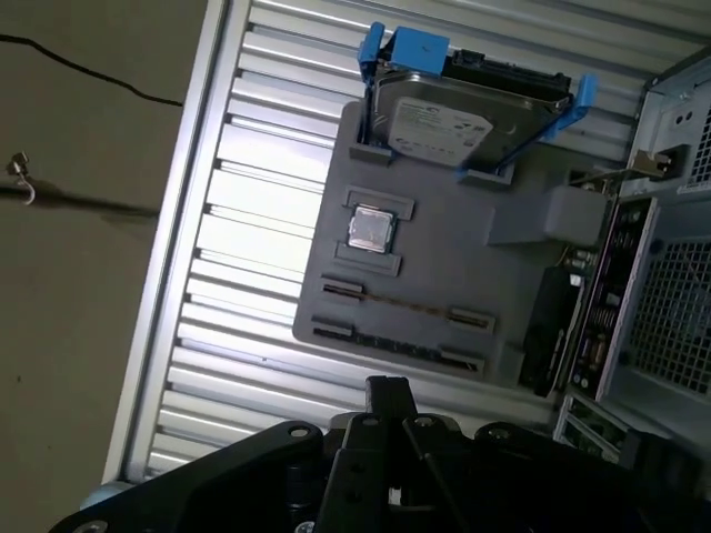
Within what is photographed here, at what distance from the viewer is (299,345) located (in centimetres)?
38.1

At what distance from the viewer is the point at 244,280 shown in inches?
14.91

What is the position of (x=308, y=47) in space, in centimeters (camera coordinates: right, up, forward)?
(-4.1, 19.1, 37.0)

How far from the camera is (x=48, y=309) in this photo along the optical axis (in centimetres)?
117.4

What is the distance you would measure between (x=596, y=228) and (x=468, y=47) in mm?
218

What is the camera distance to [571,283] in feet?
0.986

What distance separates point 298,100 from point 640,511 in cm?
36.3

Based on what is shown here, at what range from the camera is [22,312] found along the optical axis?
1.176 m

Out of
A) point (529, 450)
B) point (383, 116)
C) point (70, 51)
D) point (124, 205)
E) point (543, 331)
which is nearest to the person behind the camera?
point (529, 450)

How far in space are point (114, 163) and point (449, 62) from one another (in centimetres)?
117.4

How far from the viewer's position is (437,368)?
1.223 feet

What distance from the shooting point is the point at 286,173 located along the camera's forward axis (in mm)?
374

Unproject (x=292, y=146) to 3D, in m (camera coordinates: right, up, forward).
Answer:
(-0.054, 0.107, 0.373)

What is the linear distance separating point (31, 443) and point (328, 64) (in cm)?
137.7

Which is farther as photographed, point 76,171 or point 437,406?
point 76,171

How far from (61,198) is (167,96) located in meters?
0.758

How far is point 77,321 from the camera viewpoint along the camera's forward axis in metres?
1.174

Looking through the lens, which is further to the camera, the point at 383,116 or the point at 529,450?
the point at 383,116

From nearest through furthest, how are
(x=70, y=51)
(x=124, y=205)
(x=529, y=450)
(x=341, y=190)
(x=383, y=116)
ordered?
(x=529, y=450), (x=383, y=116), (x=341, y=190), (x=124, y=205), (x=70, y=51)

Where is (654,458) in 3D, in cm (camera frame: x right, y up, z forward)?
(16.6, -10.4, 24.2)

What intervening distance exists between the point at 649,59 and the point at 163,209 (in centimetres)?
43.2

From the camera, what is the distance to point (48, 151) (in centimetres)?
115.7

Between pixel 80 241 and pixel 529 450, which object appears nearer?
pixel 529 450
